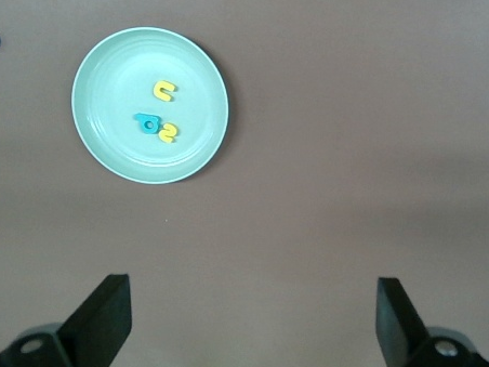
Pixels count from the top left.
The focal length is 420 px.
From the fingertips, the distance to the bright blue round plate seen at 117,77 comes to 45 cm.
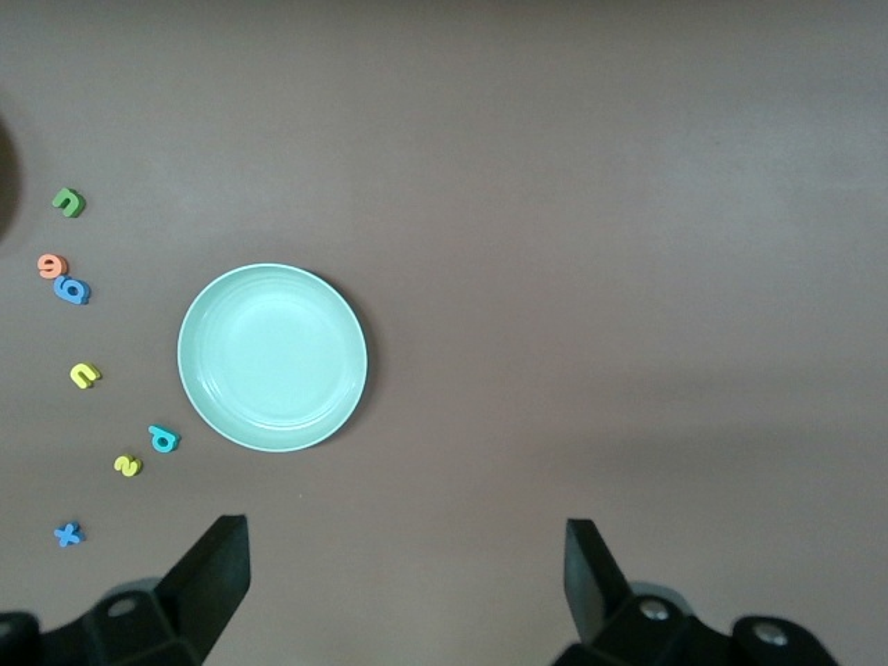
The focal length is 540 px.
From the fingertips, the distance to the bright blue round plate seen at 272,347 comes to 45 cm.
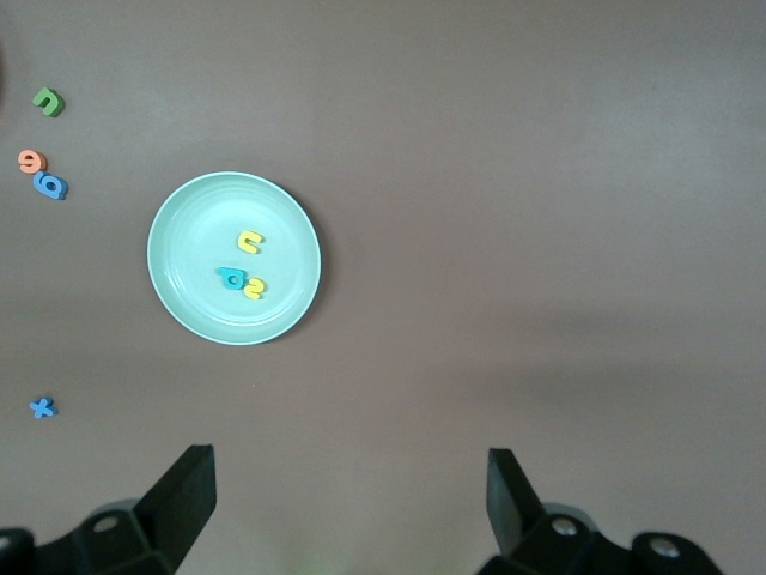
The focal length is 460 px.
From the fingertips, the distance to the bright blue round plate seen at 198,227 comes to 45 cm.
